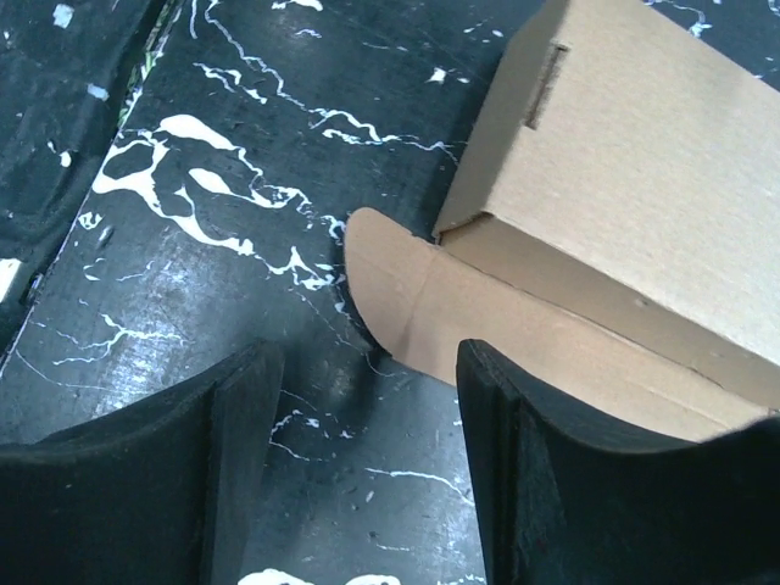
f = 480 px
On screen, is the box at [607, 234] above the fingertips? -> Yes.
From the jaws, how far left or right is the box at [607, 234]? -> Right 7.6 centimetres.
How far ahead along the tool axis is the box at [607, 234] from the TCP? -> Approx. 2.6 centimetres.
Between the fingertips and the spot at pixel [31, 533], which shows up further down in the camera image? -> The spot at pixel [31, 533].
